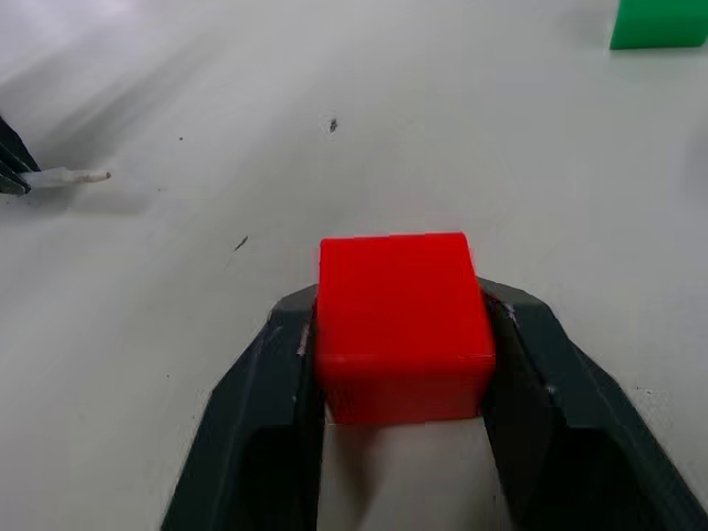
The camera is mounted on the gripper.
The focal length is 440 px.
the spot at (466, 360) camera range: 7.1 cm
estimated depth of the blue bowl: No blue bowl visible
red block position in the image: (403, 321)
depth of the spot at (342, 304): 8.0 cm
